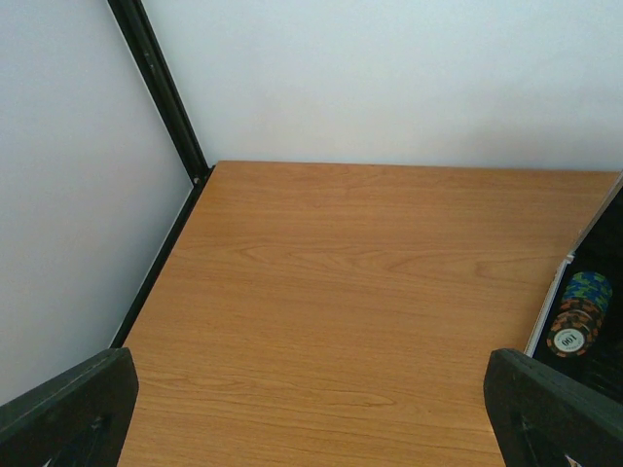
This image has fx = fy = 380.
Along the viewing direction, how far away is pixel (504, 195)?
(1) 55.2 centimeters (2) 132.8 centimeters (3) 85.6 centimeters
1
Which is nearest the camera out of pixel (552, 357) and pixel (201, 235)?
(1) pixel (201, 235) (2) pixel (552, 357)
2
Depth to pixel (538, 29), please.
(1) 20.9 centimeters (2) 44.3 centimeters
2
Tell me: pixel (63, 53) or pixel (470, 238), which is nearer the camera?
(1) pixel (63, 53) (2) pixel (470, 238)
1
